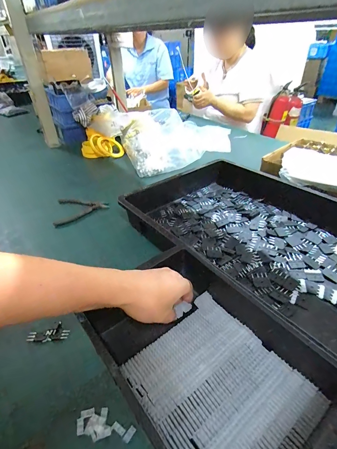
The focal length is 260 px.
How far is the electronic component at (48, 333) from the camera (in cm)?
40.1
